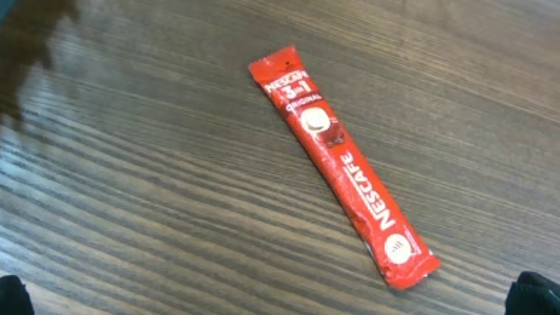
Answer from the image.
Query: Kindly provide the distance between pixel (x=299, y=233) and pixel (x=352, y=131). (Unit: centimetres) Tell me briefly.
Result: I'd say 7.7 cm.
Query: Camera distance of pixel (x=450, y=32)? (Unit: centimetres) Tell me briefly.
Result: It's roughly 35.8 cm from the lens.
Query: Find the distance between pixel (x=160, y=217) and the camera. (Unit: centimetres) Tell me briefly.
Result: 23.5 cm from the camera.
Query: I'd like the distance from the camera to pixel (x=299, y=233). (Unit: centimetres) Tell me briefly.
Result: 25.2 cm from the camera.
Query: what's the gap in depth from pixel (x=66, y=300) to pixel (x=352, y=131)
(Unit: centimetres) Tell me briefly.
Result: My estimate is 8.2 cm.
